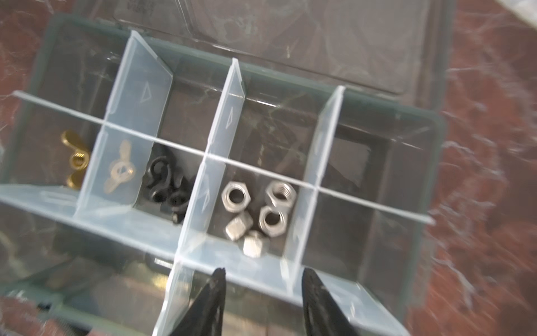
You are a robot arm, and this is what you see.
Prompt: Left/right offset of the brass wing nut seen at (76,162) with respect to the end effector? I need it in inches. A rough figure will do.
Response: 7 in to the left

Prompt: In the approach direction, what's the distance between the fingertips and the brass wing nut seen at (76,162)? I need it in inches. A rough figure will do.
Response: 4 in

